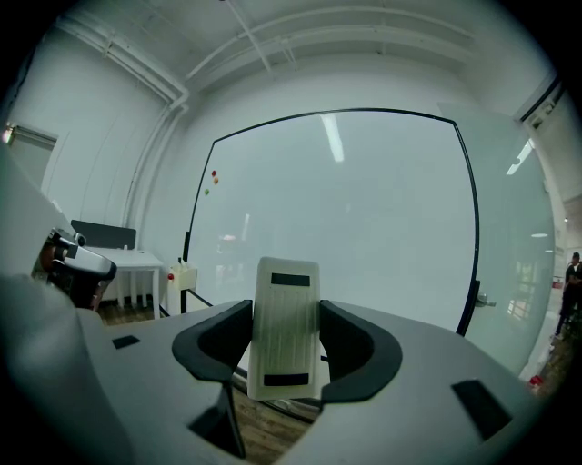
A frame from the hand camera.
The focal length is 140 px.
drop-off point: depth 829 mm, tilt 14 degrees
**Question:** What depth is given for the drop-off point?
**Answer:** 829 mm

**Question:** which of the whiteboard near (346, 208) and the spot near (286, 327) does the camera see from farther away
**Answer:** The whiteboard

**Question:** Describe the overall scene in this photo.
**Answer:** A gripper with black fingertips holds a pale rectangular object with dark strips near its ends. Behind it is a large whiteboard in a bright room with white walls, exposed pipes and a wooden floor. A white table stands to the left, and a person in dark clothes is at the far right.

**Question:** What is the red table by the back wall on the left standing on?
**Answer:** The table is white, not red; it stands on a wooden floor.

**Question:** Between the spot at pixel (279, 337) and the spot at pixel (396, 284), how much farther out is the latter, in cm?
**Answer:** 21.4 cm

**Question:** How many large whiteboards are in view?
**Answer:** One.

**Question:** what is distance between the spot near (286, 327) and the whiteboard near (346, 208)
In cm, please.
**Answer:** 36.0 cm

